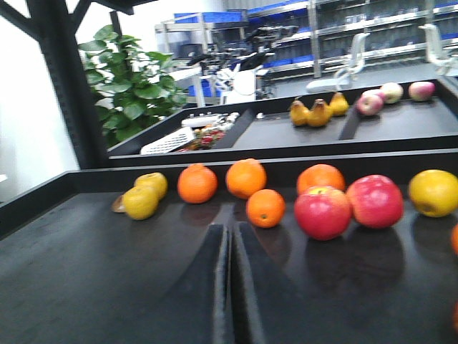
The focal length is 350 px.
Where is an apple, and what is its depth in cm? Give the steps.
Location: (374, 196)
Endpoints: (368, 176), (385, 227)
Size in the image = √((385 - 368)² + (227 - 176)²) = 54 px
Physical size ≈ 9.2 cm
Depth = focal length × physical size / size in the image = 350 × 9.2 / 54 = 59.6 cm
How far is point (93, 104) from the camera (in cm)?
110.6
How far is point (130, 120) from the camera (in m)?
2.597
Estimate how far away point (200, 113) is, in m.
1.799
